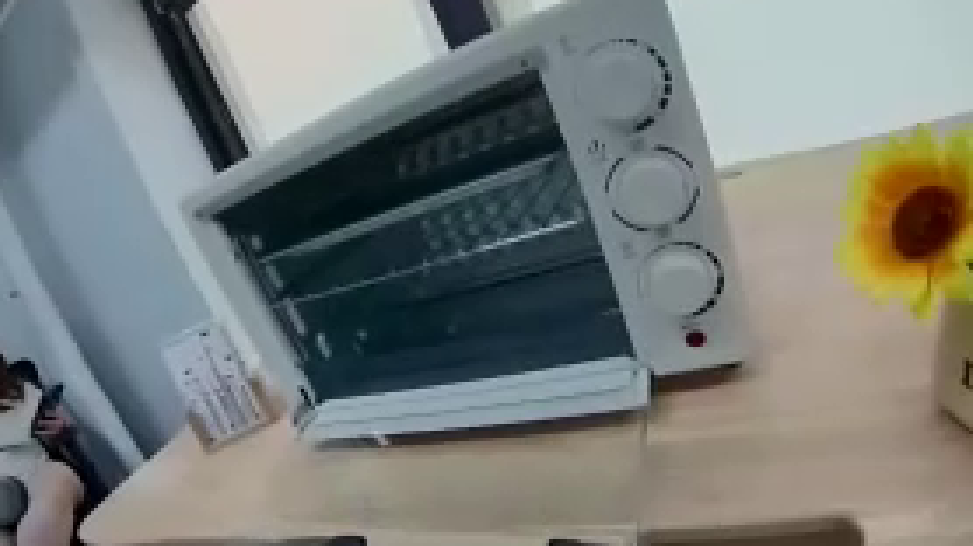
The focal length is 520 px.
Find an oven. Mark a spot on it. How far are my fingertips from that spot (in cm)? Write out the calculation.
Where the fingertips would meet: pixel (417, 524), depth ~ 10.7 cm
Oven: pixel (463, 236), depth ~ 38.5 cm
Forward = object depth - fingertip depth = 38.5 - 10.7 = 27.8 cm
Right of the fingertips ~ 1.7 cm
Down from the fingertips ~ -8.3 cm
Total distance = sqrt(forward**2 + right**2 + down**2) = sqrt(27.8**2 + 1.7**2 + (-8.3)**2) = 29.1 cm
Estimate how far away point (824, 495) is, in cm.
22.8
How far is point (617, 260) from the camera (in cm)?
32.6
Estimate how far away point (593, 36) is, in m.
0.27
